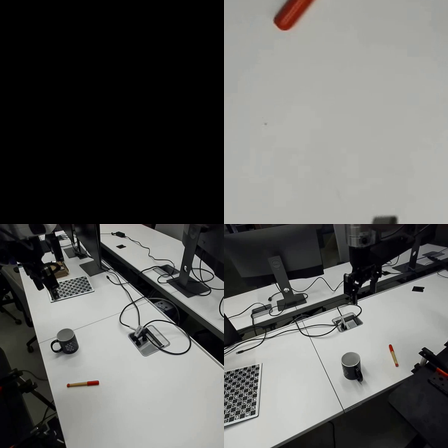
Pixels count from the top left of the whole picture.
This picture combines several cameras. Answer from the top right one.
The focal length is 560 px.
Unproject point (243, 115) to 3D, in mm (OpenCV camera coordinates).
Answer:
(-85, 5, 556)

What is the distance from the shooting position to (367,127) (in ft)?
1.756

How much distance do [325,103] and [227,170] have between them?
0.407ft

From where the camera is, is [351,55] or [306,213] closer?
[351,55]

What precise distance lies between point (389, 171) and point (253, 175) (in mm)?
135

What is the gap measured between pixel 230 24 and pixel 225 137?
10.8 cm

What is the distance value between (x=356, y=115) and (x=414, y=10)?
112 mm

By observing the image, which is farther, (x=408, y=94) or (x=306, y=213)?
(x=306, y=213)

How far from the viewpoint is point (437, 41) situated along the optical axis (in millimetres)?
499

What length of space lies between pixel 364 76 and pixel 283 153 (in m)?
0.112

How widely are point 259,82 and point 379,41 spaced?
0.119 meters

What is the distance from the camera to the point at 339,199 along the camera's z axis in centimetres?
56.3

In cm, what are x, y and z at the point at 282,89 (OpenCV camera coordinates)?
(-4.8, -2.0, 54.1)

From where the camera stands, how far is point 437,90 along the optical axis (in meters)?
0.512

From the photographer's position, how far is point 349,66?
52.2 cm

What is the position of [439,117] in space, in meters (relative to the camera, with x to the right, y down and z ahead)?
(0.097, 0.005, 0.518)

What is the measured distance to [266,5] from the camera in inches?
20.49

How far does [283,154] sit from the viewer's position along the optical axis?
1.838ft

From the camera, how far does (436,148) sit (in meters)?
0.528

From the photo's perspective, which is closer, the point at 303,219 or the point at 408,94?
the point at 408,94

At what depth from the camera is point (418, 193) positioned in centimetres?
54.5
